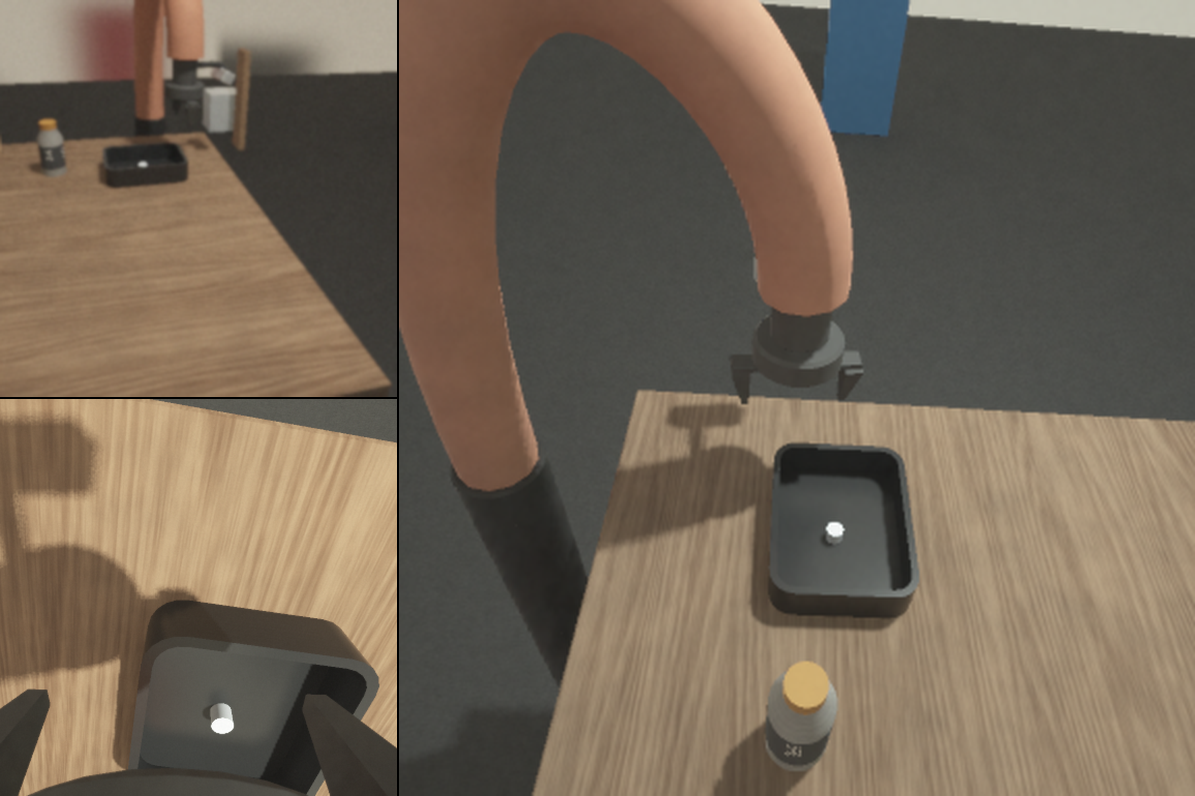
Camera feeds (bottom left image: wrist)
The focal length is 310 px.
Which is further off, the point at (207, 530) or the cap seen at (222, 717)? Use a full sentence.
Looking at the point at (207, 530) and the cap seen at (222, 717), the one further back is the cap seen at (222, 717).
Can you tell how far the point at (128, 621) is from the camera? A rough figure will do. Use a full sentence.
From the viewpoint of this photo, the point at (128, 621) is 20 centimeters away.
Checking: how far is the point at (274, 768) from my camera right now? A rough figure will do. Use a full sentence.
The estimated depth of the point at (274, 768) from the camera is 27 centimeters.
